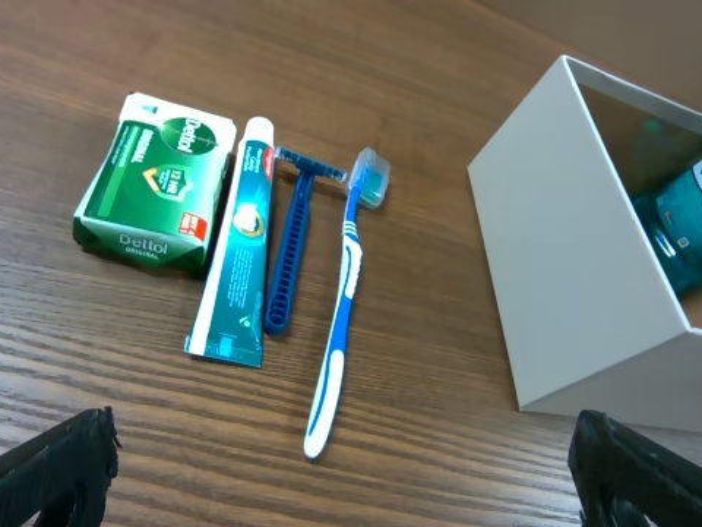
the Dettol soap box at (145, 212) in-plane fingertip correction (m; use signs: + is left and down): [0.086, -0.002]
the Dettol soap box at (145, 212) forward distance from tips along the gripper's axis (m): 0.123
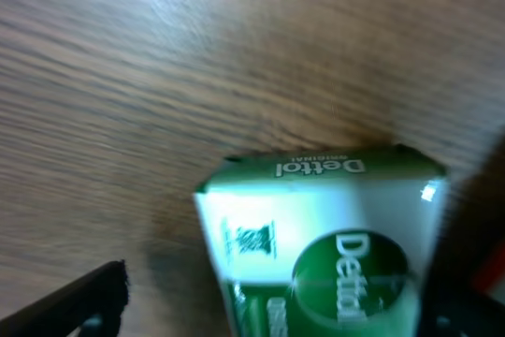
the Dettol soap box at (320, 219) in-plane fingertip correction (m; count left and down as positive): [-0.012, -0.031]
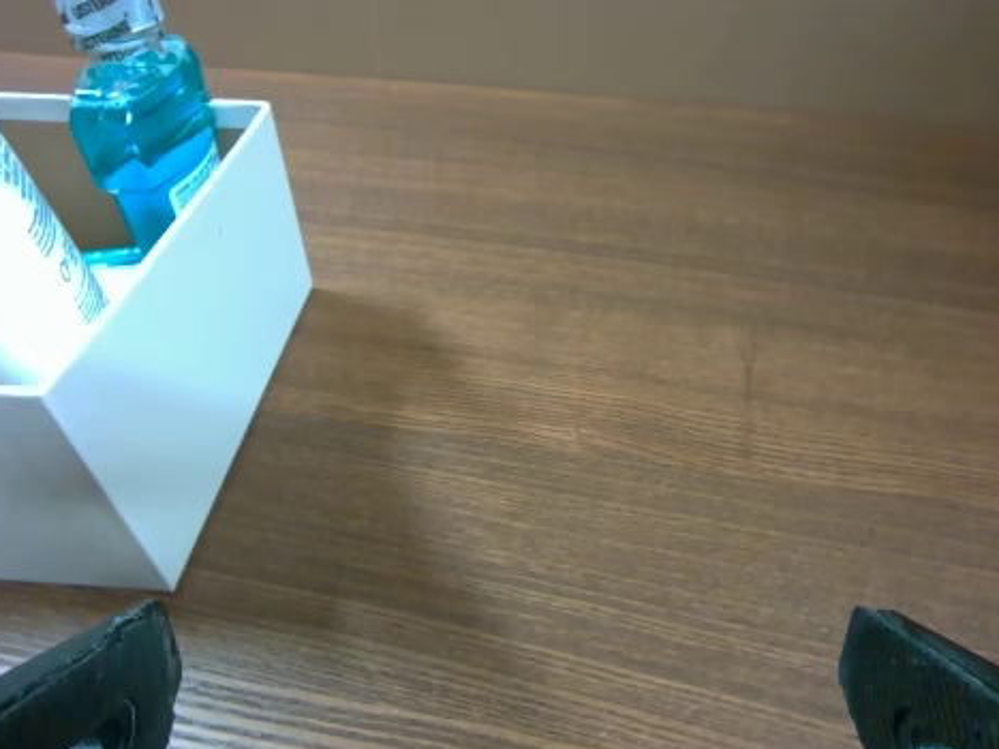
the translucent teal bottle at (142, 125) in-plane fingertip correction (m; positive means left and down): [0.140, -0.053]
